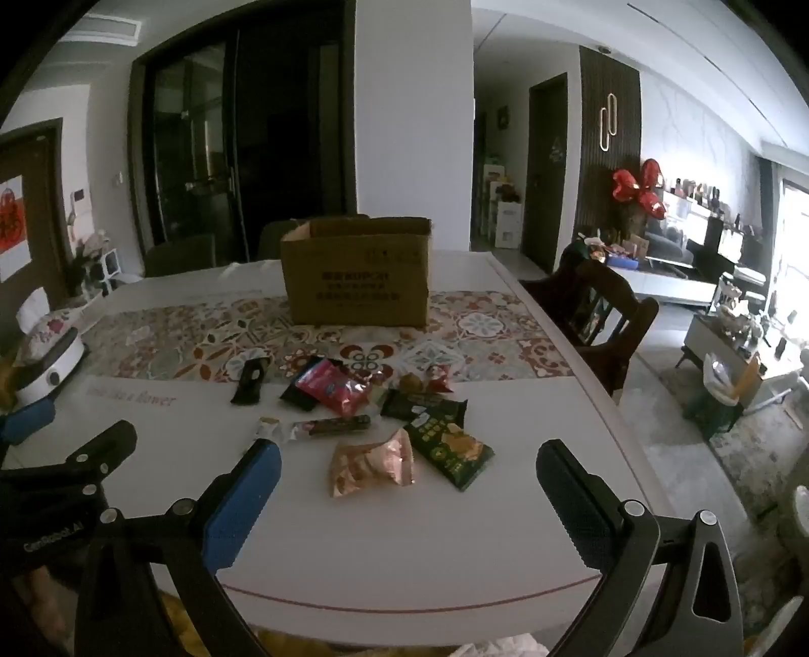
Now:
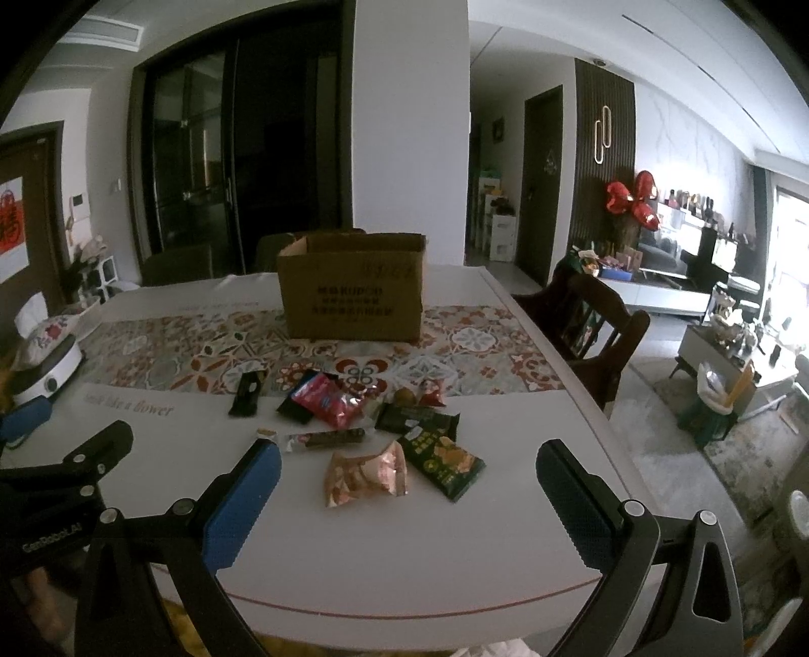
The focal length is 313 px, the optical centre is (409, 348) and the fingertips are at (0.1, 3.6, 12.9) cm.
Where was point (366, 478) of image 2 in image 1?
[372, 467]
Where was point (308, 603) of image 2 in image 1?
[312, 597]
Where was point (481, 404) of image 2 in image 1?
[489, 390]
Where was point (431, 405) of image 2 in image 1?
[438, 391]
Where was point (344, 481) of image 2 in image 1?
[348, 470]
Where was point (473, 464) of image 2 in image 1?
[482, 451]
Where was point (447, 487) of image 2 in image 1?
[455, 476]
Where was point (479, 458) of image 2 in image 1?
[487, 446]
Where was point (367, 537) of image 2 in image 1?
[373, 529]
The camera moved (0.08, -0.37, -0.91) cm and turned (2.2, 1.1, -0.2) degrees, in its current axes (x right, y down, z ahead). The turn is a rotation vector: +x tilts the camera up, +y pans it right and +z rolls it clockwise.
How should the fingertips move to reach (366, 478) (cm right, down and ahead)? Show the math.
Match in image 1: (372, 467)
Lens distortion: small
Without the rotation = (372, 467) rotated by (-2.2, -1.1, 0.2) degrees = (365, 481)
Disparity in y = 481 − 478 = 3 px, too small to triangulate
Depth ≈ 24.6 cm
Right of the camera ≈ -3.6 cm
Down from the camera ≈ 11.0 cm
From the fingertips = (right, down, depth) − fingertips = (-3.6, 11.0, 24.6) − (0.1, 3.6, 12.9) = (-3.7, 7.4, 11.7) cm
Between the fingers? no
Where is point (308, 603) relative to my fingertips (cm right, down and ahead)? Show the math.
Match in image 1: (312, 597)
Lens distortion: too large to triangulate
Depth ≈ 17.1 cm
Right of the camera ≈ -7.7 cm
Down from the camera ≈ 19.6 cm
From the fingertips = (right, down, depth) − fingertips = (-7.7, 19.6, 17.1) − (0.1, 3.6, 12.9) = (-7.8, 16.0, 4.2) cm
Between the fingers? no
